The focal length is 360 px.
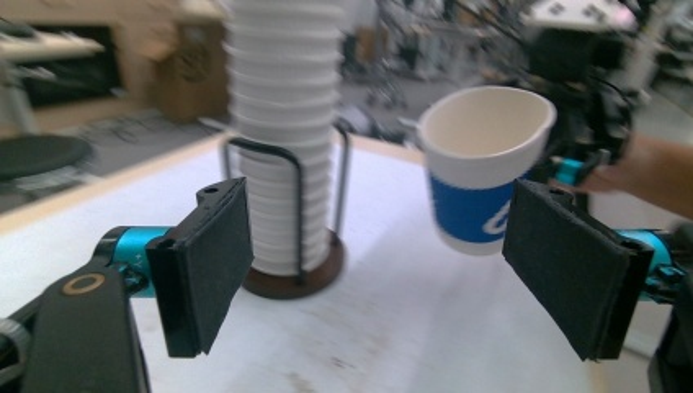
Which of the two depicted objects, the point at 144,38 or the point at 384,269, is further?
the point at 144,38

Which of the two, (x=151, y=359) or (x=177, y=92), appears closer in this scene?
(x=151, y=359)

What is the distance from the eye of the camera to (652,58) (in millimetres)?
2426

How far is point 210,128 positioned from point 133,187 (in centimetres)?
213.9

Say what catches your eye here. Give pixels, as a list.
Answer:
- wire holder (299, 216)

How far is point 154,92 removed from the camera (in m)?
2.606

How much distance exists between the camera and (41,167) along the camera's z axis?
0.894 meters

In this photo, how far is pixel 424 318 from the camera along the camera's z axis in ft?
0.937

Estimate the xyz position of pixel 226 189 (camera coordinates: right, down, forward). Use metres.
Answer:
(-0.031, -0.001, 0.093)

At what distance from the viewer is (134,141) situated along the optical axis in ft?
6.936

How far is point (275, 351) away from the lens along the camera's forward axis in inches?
9.75

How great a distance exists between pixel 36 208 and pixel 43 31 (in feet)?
7.463

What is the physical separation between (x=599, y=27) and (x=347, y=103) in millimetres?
3227

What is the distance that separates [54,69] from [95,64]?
0.225 m

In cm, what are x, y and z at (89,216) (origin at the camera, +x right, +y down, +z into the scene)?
(-26.9, 2.4, 36.9)

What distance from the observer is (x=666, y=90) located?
4.109 m

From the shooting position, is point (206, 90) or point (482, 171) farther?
point (206, 90)

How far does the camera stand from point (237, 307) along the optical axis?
28.0 cm
